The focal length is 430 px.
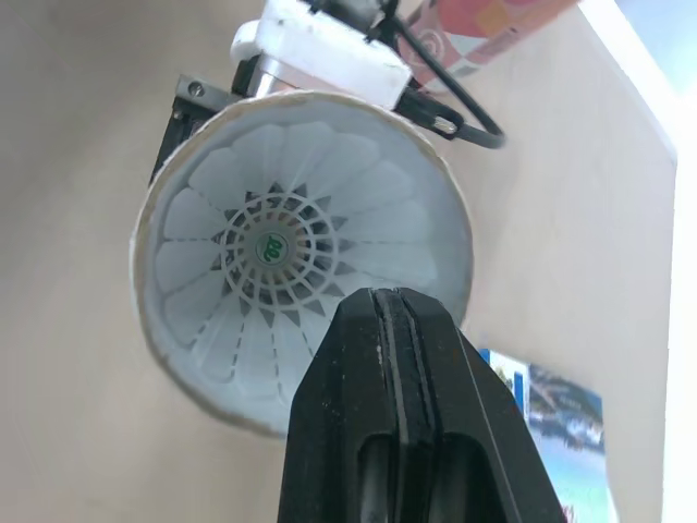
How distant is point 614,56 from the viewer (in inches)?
22.52

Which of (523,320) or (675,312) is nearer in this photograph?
(523,320)

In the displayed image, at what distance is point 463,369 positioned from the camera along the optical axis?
0.215ft

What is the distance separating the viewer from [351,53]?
131 millimetres

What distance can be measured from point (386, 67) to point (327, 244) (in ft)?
0.197

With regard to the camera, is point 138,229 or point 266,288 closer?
point 138,229

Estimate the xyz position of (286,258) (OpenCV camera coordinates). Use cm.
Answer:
(-2.3, -0.1, 14.9)

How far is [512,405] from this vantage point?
0.063 m

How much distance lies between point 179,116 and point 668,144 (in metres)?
0.726

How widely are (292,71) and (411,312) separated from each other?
0.094m

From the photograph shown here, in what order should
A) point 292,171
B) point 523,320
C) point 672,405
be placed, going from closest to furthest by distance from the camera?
point 292,171 < point 523,320 < point 672,405

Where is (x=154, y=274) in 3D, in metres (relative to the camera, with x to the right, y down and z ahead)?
(-0.044, 0.002, 0.095)

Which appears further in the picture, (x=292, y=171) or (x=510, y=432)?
(x=292, y=171)

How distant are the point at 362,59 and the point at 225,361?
3.85 inches

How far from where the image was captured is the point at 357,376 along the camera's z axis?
0.062 meters

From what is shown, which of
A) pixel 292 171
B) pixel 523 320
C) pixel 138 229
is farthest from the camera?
pixel 523 320

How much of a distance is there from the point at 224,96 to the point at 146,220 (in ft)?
0.292

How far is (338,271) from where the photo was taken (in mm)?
147

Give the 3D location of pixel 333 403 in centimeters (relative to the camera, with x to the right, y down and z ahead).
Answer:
(-0.3, 2.1, 6.2)

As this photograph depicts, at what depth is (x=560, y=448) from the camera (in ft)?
1.078

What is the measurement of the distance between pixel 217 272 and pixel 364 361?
0.079 metres

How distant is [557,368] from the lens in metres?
0.379

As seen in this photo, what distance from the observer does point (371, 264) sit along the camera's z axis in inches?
5.48
